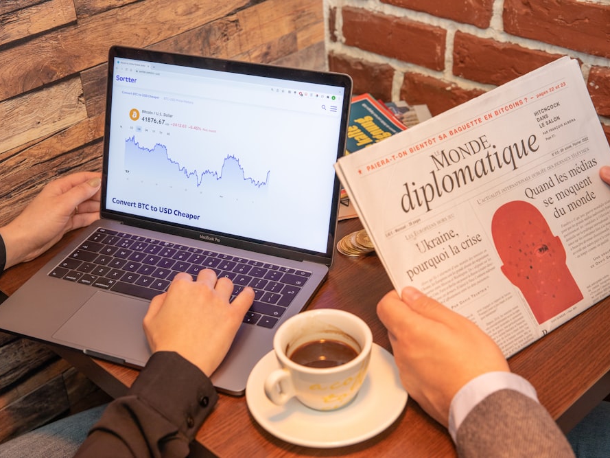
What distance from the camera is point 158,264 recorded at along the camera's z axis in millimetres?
913

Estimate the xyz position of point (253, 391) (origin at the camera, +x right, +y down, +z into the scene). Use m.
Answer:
(-0.06, 0.18, 0.69)

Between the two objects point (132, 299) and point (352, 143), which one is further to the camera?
point (352, 143)

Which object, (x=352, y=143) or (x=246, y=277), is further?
(x=352, y=143)

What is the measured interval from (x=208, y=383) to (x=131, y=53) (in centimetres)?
53

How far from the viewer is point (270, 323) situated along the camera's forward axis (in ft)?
2.60

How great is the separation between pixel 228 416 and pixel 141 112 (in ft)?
1.63

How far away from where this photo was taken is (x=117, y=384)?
2.48 ft

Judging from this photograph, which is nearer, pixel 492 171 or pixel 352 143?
pixel 492 171

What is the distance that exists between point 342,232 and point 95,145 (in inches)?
19.0

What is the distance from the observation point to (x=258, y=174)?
90 cm

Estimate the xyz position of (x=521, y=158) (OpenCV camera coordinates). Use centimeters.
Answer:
(26, -8, 76)

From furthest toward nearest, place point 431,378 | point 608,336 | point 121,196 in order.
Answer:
point 121,196 > point 608,336 > point 431,378

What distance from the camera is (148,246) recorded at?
95 cm

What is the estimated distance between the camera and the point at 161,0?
1.14 m

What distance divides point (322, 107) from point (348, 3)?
0.61m

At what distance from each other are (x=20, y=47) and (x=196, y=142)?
323 mm

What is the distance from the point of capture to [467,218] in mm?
722

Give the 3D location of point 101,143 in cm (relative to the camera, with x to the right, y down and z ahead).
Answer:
(-37, -16, 114)

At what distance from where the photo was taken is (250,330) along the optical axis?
78cm

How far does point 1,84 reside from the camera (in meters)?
0.96

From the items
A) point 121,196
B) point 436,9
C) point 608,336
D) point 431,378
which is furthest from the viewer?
point 436,9

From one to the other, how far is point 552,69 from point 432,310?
1.14 ft
